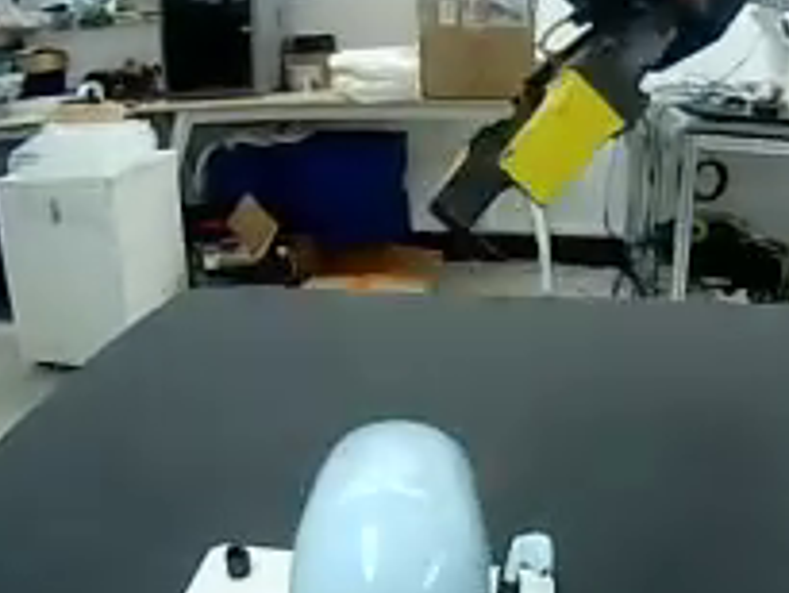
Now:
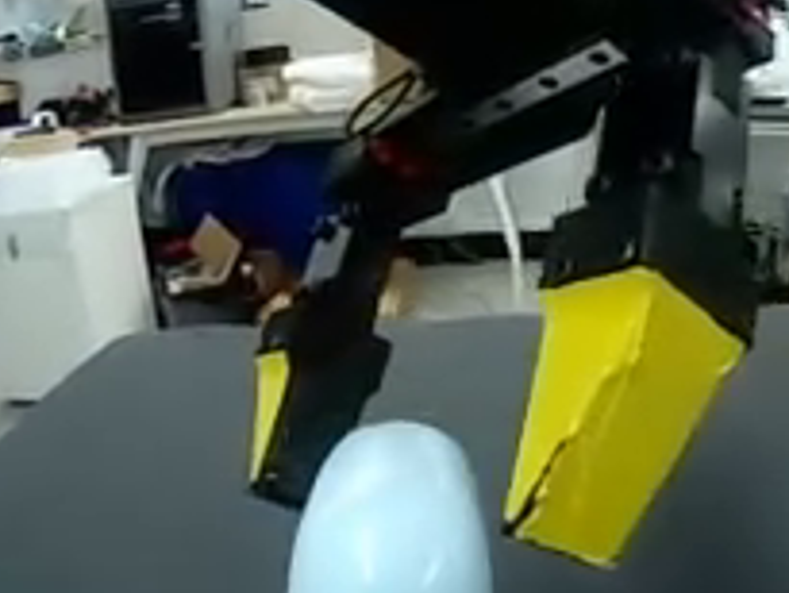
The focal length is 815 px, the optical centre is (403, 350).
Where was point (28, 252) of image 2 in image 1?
[69, 218]
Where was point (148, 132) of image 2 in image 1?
[192, 110]
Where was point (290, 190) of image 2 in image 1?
[329, 176]
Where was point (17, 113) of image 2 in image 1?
[63, 82]
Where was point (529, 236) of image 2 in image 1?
[559, 240]
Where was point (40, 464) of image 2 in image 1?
[118, 399]
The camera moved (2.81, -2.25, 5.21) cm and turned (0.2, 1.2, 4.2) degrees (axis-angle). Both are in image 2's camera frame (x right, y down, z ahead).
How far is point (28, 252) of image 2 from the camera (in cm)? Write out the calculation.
Match in image 1: (69, 218)
Lens distortion: too large to triangulate
Depth by eye ≈ 205.7 cm
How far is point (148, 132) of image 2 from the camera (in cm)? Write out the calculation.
Match in image 1: (192, 110)
Lens distortion: too large to triangulate
Depth by eye ≈ 257.9 cm
